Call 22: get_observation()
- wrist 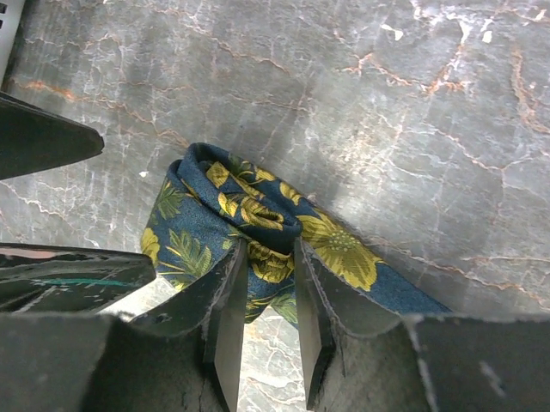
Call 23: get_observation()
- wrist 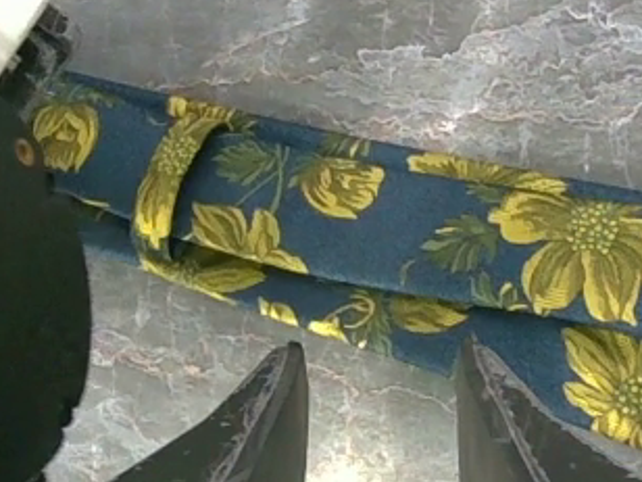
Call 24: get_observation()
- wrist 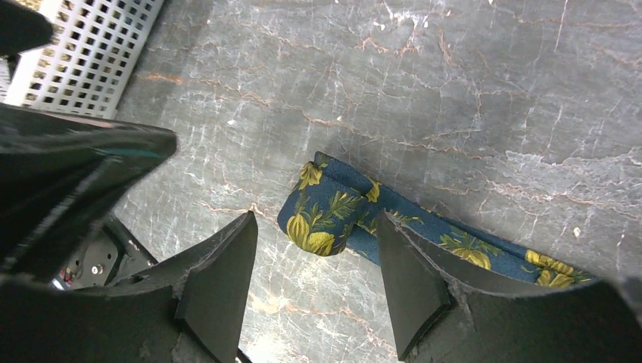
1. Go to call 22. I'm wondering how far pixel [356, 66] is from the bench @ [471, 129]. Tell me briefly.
The straight-line distance between the bench @ [471, 129] and pixel [356, 66] is 0.052 m.
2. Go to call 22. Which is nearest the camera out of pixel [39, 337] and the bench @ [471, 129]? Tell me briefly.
Measured from the camera, the closer of pixel [39, 337] and the bench @ [471, 129] is pixel [39, 337].
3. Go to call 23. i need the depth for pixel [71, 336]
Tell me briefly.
From the lens, pixel [71, 336] is about 0.134 m away.
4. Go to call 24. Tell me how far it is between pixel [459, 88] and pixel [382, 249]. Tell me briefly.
Measured point to point, pixel [459, 88] and pixel [382, 249] are 0.140 m apart.
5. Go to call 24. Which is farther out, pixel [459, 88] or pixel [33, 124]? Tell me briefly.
Comparing how far pixel [459, 88] and pixel [33, 124] are from the camera, the farther is pixel [459, 88].
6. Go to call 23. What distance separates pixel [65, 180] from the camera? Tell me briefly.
The estimated depth of pixel [65, 180] from the camera is 0.282 m.
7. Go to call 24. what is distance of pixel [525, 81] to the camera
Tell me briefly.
The distance from the camera to pixel [525, 81] is 0.204 m.
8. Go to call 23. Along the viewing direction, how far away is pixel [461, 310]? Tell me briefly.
The estimated depth of pixel [461, 310] from the camera is 0.233 m.
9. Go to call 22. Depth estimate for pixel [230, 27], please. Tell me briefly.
Relative to the camera, pixel [230, 27] sits at a depth of 0.181 m.
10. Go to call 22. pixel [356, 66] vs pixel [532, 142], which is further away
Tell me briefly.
Of the pair pixel [356, 66] and pixel [532, 142], the one farther out is pixel [356, 66].
